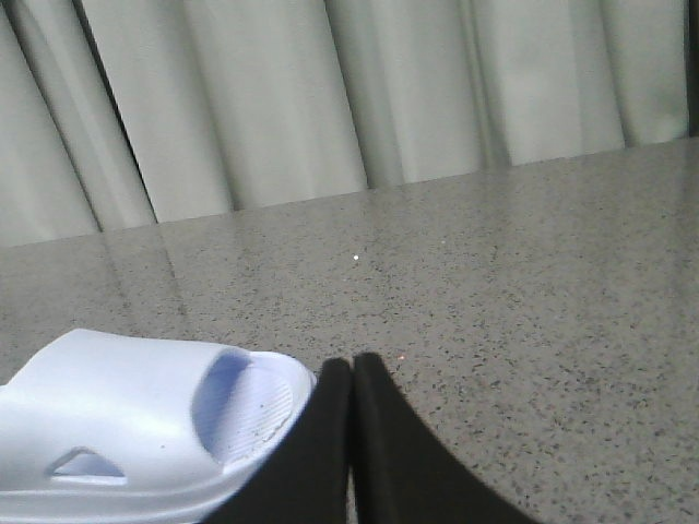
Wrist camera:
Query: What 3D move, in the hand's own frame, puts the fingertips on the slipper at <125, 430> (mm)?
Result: left 90 mm; down 70 mm; forward 77 mm
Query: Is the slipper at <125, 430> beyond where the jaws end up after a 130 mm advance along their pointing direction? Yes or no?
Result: no
